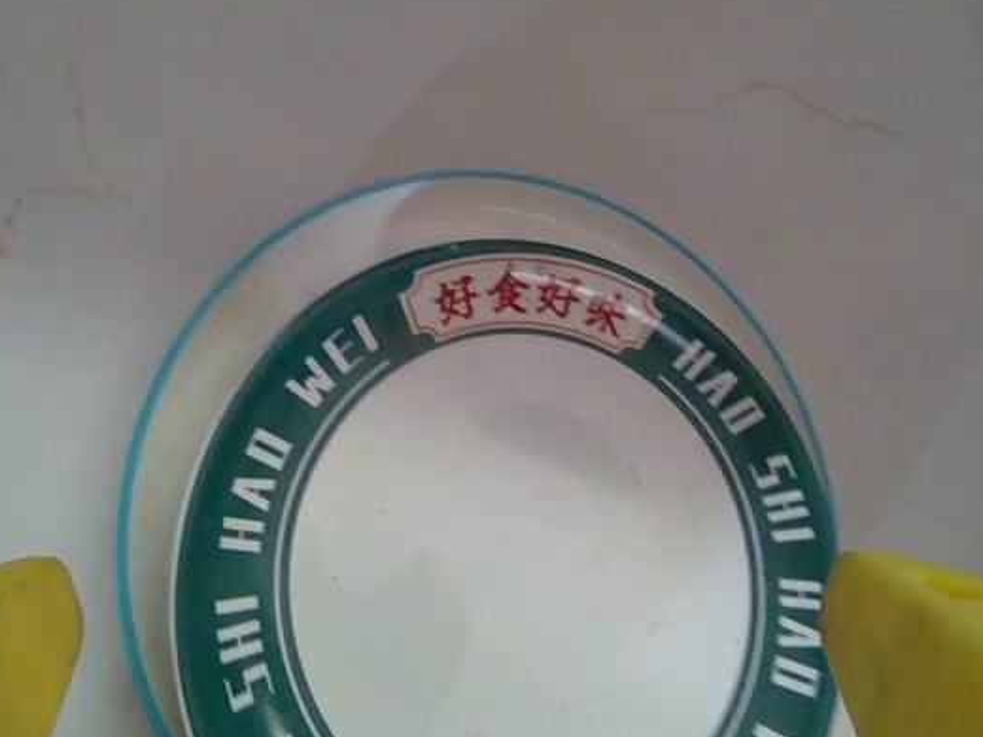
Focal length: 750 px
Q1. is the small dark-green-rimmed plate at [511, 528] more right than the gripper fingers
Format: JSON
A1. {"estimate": true}

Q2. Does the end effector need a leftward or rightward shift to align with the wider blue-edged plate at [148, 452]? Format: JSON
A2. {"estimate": "left"}

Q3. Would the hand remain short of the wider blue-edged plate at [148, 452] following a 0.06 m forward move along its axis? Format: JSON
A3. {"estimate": true}

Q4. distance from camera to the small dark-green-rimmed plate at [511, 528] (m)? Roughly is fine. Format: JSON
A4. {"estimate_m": 0.22}

